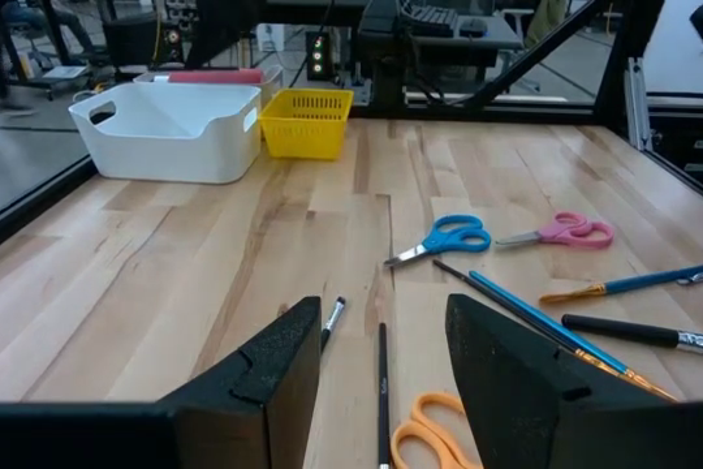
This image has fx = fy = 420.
If two balls were rolled at equal speed straight from the camera, one to the blue scissors at (449, 240) and one to the orange scissors at (419, 427), which object would be hit later, the orange scissors at (419, 427) or the blue scissors at (449, 240)? Format: JSON
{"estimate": "the blue scissors"}
Would pushing the blue scissors at (449, 240) toward the gripper mean moving it leftward in the camera's view? Format: JSON
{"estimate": "yes"}
Suppose a hand presses on the camera-view right side of the blue scissors at (449, 240) and shoves it sideways; will the blue scissors at (449, 240) go away from the gripper or toward the gripper? Format: JSON
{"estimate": "toward the gripper"}
